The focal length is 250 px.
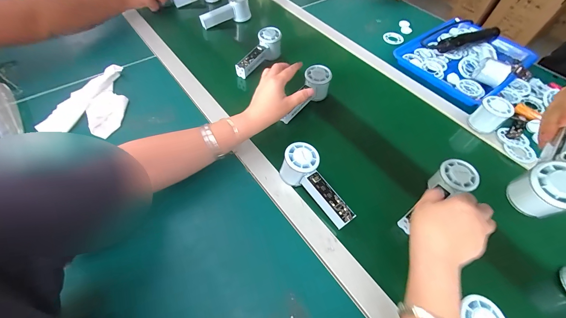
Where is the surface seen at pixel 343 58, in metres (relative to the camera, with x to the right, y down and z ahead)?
(0.214, -0.359, 0.905)

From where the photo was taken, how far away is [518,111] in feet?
1.872

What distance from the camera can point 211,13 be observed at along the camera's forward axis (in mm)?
723

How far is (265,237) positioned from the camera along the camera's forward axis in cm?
38.6

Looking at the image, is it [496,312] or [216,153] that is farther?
[216,153]

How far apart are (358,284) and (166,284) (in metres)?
0.265

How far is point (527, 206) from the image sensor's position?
322 millimetres

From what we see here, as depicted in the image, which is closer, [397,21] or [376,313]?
[376,313]

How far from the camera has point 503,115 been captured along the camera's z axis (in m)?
0.506

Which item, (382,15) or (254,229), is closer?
(254,229)

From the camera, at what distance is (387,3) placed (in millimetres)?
814

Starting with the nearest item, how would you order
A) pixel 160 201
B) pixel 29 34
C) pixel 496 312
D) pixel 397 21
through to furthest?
1. pixel 496 312
2. pixel 160 201
3. pixel 29 34
4. pixel 397 21

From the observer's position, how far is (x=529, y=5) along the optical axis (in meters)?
1.970

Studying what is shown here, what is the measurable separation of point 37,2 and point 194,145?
457mm

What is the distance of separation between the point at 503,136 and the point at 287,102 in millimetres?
468

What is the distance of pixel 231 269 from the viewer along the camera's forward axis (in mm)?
363

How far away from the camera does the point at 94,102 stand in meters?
0.514

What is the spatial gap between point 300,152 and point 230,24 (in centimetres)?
55.2

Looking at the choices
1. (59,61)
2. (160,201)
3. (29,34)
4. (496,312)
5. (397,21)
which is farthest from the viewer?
(397,21)

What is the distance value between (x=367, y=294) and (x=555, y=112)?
1.143ft

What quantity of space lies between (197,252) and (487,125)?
61.4 centimetres

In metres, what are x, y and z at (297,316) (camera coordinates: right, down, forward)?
(0.019, 0.208, 0.336)

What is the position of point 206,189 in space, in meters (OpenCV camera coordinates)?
(-0.125, 0.051, 0.416)
